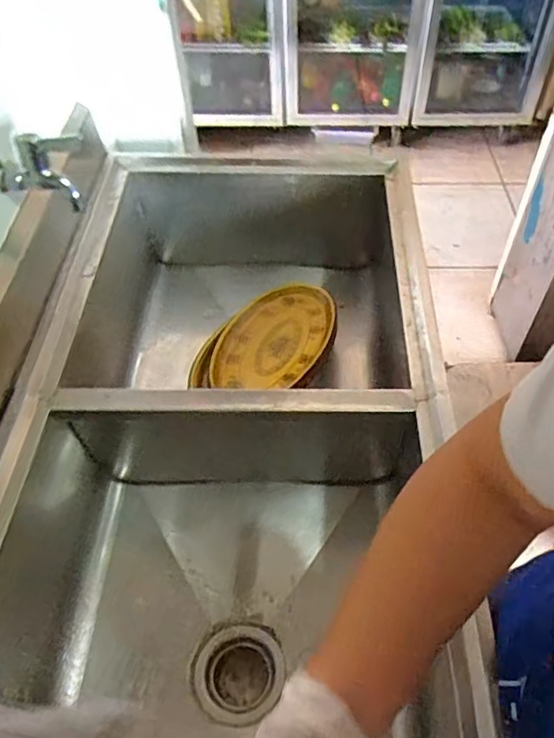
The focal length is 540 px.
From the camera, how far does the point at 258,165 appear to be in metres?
0.94

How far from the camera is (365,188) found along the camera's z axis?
0.94 meters

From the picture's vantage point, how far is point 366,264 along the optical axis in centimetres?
105.1

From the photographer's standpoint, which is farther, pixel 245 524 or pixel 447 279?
pixel 447 279

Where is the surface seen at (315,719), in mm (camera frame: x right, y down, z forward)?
(22, 205, 300)

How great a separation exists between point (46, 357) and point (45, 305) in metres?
0.07

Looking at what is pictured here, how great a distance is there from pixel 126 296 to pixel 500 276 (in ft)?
5.09

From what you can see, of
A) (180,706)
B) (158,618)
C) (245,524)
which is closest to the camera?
(180,706)

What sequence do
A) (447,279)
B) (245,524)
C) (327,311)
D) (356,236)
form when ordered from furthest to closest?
(447,279)
(356,236)
(327,311)
(245,524)

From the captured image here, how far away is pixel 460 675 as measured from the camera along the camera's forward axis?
1.529ft

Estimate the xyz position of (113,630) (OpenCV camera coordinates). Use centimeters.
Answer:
(-20.2, 32.5, 66.2)

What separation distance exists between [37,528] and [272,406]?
329mm

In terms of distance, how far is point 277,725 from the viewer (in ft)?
1.00

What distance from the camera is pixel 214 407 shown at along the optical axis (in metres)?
0.62

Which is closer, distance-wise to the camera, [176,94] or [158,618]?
[158,618]

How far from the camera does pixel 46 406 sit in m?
0.63

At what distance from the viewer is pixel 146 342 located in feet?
3.13

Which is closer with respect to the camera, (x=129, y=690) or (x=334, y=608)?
(x=129, y=690)

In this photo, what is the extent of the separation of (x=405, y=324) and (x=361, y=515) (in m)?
0.28

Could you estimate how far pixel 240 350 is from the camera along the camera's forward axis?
870 mm

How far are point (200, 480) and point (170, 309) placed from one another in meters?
0.35

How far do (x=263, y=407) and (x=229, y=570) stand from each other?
25.4 centimetres

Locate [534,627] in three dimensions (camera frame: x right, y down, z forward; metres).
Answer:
(0.198, 0.198, 0.389)
